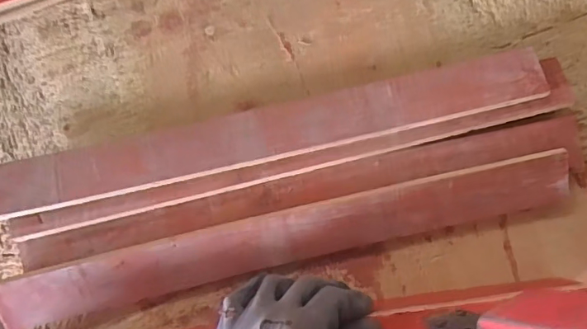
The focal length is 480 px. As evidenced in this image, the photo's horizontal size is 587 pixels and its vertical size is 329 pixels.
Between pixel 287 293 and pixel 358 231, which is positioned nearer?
pixel 287 293

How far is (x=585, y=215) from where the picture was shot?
439mm

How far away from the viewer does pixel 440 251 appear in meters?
0.440

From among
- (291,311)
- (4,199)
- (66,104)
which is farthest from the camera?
(66,104)

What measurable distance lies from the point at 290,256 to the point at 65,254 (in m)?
0.200

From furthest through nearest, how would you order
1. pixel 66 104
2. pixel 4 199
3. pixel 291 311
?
pixel 66 104
pixel 4 199
pixel 291 311

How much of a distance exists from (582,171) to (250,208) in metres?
0.315

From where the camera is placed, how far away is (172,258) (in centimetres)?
41.8

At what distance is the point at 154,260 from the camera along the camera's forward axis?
415mm

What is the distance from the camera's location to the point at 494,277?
0.435m

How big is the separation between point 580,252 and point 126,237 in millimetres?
421

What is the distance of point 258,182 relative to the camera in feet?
1.403

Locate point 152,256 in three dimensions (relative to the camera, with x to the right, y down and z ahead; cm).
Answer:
(-12.0, 7.9, 41.5)

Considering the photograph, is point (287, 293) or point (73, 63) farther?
point (73, 63)

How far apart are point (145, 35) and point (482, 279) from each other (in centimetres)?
38.7

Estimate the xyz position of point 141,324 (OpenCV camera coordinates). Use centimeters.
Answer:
(-13.8, 14.6, 44.0)

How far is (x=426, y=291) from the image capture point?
1.428ft

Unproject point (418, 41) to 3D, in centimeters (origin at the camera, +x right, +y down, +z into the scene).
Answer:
(11.8, -11.5, 45.6)

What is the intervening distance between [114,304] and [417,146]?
30.8cm

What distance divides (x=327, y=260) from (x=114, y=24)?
11.59 inches

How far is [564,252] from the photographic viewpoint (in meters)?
0.437

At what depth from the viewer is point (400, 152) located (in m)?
0.433

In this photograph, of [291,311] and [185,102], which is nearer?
[291,311]
